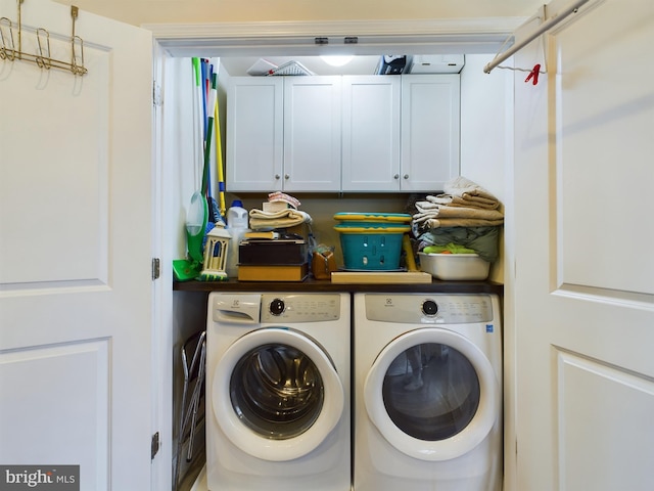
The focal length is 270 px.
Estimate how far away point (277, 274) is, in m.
1.268
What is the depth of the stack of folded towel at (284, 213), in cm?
136.5
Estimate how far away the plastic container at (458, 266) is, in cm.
126.7
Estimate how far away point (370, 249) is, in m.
1.399
